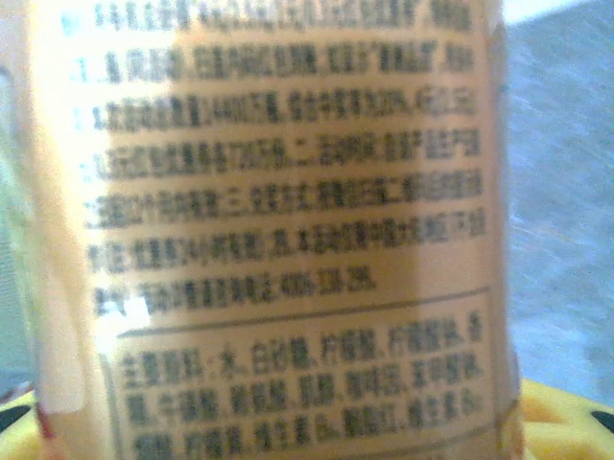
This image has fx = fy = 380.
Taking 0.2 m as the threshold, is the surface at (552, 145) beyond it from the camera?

Yes.

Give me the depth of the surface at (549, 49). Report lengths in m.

0.398 m.

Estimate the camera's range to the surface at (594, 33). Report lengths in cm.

38.7 cm.

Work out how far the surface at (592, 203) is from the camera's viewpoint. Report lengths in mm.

317 mm.

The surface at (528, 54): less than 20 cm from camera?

No.

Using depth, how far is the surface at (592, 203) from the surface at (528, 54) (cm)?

19.1 cm.

